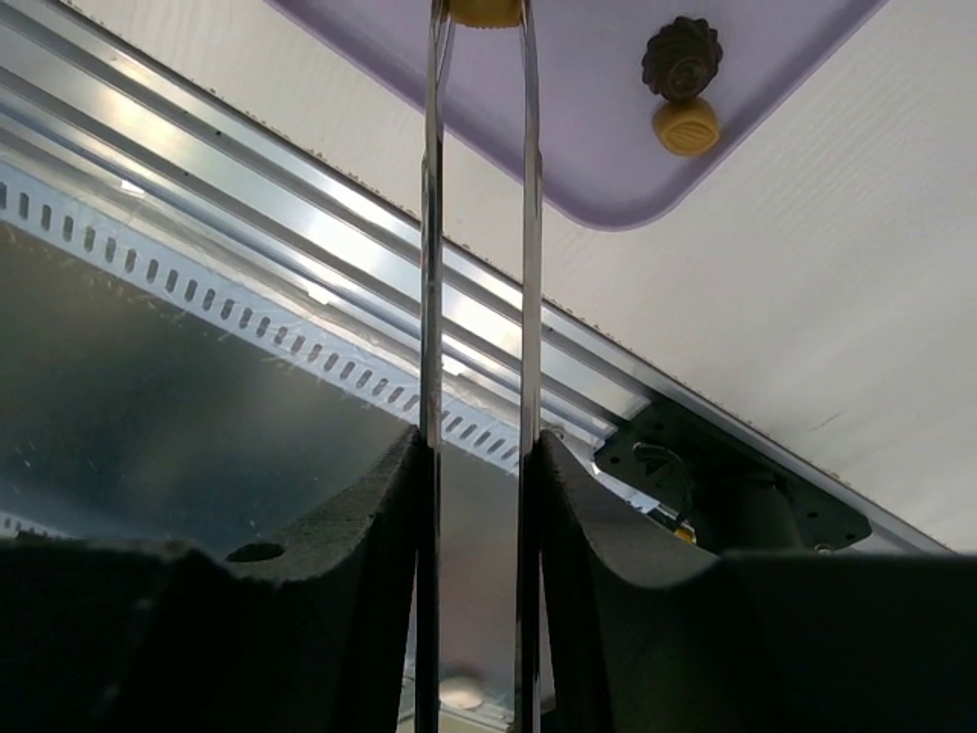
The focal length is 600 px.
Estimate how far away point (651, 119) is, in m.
0.249
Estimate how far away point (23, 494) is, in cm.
50.1
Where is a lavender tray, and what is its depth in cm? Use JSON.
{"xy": [612, 179], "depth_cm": 26.8}
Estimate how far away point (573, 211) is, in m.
0.272
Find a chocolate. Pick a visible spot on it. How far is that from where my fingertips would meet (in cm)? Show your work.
Where the fingertips would meet: pixel (479, 438), depth ≈ 14.9 cm
Chocolate: pixel (683, 57), depth ≈ 22.2 cm
Ahead = object depth - fingertip depth = 22.2 - 14.9 = 7.3 cm
Right of the fingertips ≈ 7.5 cm
Down from the fingertips ≈ -13.3 cm
Distance = √(ahead² + right² + down²) = √(7.3² + 7.5² + (-13.3)²) = 16.9 cm
